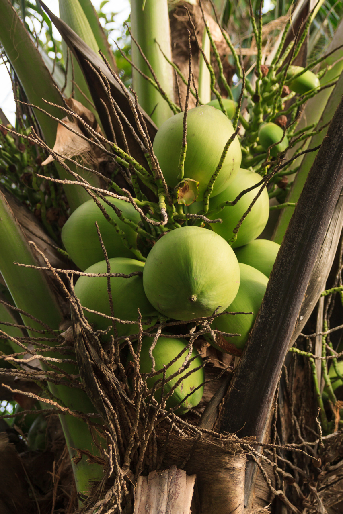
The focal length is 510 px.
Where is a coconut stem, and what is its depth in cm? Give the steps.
Position in the image: (217, 171)
Opposite edges: (202, 211), (238, 127)
Span in the image = sqrt((238 - 202)^2 + (211 - 127)^2) = 91 px
Physical span: about 16.7 cm
Distance = focal length * physical span / span in the image = 510 * 16.7 / 91 = 93.6 cm
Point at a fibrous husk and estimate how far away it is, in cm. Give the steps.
Position in the image: (74, 140)
Opposite edges: (76, 156), (77, 101)
Span in the image = sqrt((77 - 76)^2 + (156 - 101)^2) = 55 px
Physical span: about 12.9 cm
Distance = focal length * physical span / span in the image = 510 * 12.9 / 55 = 119.6 cm
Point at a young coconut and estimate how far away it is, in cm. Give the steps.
Position in the image: (190, 274)
Opposite edges: (144, 289), (236, 257)
Span in the image = sqrt((236 - 144)^2 + (289 - 257)^2) = 97 px
Physical span: about 16.6 cm
Distance = focal length * physical span / span in the image = 510 * 16.6 / 97 = 87.3 cm
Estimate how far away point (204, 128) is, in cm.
94.4
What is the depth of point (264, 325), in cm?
95.0
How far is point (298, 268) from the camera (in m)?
0.946
